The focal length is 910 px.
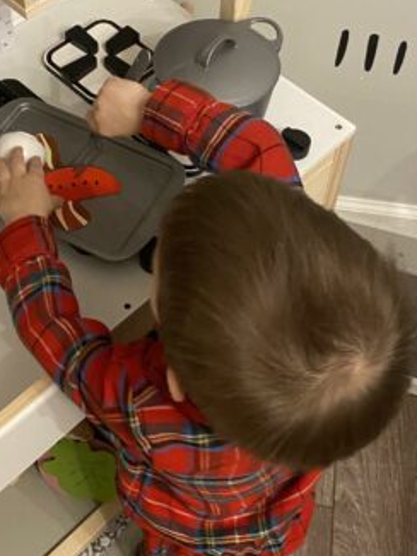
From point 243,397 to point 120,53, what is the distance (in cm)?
67

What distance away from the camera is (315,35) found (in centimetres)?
165

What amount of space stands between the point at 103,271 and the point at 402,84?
85 cm

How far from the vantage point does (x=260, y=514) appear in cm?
107

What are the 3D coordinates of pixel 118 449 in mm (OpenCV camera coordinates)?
(-104, 196, 1059)

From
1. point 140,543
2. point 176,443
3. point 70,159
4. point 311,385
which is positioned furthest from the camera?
point 140,543

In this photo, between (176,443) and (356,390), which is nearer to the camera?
(356,390)

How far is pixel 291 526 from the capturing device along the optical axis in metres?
1.20

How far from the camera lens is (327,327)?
2.51 ft

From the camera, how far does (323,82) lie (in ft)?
5.73

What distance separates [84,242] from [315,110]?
0.40m

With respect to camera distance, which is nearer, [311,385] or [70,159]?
[311,385]

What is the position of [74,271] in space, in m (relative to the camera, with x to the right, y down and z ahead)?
(-0.16, -0.01, 1.11)

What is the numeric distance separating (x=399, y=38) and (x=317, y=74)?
18cm

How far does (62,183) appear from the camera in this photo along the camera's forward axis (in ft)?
3.52

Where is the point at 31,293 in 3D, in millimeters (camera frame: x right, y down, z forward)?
(-190, 16, 976)

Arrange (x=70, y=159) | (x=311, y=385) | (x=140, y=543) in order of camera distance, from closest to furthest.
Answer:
(x=311, y=385) < (x=70, y=159) < (x=140, y=543)

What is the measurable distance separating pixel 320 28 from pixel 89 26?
51 cm

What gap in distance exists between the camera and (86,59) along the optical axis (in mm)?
1251

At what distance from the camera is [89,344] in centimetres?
96

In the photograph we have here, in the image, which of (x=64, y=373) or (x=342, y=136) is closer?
(x=64, y=373)

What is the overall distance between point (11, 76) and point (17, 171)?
26cm

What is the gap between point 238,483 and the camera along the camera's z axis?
980 mm
